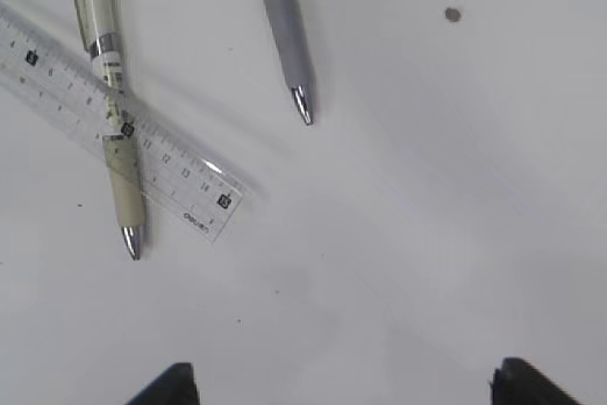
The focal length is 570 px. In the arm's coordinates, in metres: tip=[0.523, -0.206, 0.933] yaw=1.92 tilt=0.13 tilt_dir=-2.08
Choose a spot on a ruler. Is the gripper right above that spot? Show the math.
Ruler: pixel (194, 185)
Going straight down, the gripper lands at: (363, 212)
Gap right in the image ~ -0.070 m
Gap up in the image ~ 0.014 m
Image right, in the arm's axes = (cos(yaw), sin(yaw)) = (cos(1.92), sin(1.92)) = (-0.342, 0.940)
Image up, in the arm's axes = (-sin(yaw), cos(yaw)) = (-0.940, -0.342)
Move = gap right * image right + gap up * image up = -0.070 * (-0.342, 0.940) + 0.014 * (-0.940, -0.342) = (0.011, -0.071) m
Target = tip + move = (0.523, -0.206) + (0.011, -0.071) = (0.534, -0.277) m
Length of the move = sqrt(0.011**2 + (-0.071)**2) = 0.072 m
Lined up (within 0.02 m)? 0.072 >= 0.02, so no
